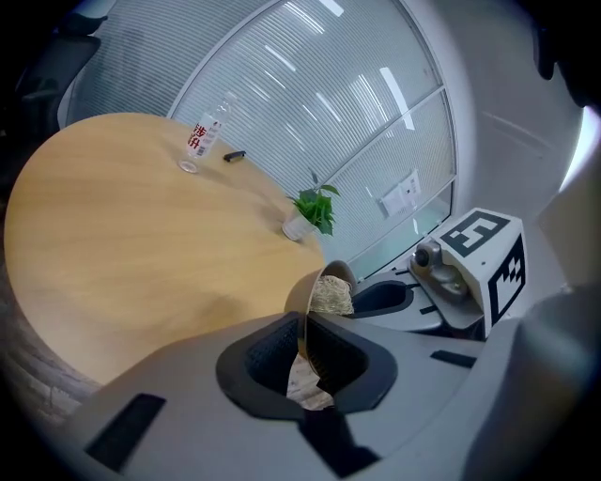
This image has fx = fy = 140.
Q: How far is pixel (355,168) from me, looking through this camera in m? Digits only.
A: 0.942
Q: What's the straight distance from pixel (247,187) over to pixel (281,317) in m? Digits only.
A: 0.522
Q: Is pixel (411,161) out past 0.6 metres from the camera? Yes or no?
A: yes
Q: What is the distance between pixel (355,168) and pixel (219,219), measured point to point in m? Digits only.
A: 0.995
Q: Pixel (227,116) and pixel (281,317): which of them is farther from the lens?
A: pixel (227,116)
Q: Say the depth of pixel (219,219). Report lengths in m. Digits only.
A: 0.299
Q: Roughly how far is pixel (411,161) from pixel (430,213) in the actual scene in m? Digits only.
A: 0.793
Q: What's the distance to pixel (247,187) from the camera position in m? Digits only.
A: 0.508
